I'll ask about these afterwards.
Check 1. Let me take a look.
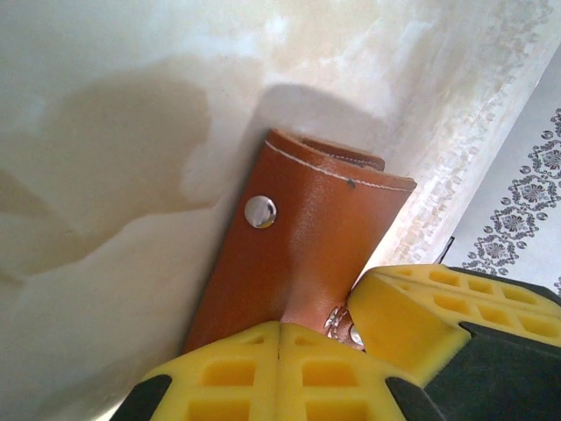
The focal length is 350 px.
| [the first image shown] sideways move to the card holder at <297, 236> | right 0.4 cm |
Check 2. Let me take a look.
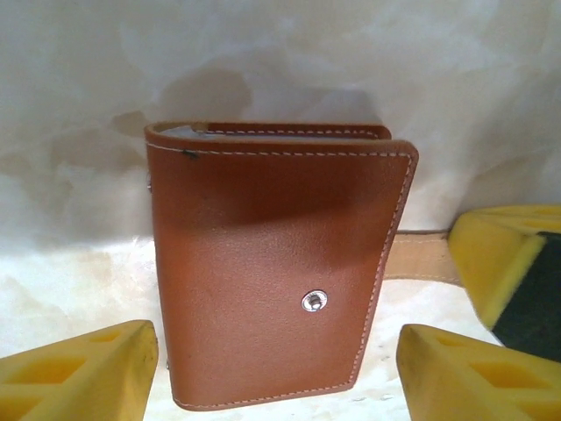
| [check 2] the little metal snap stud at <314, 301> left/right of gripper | right |
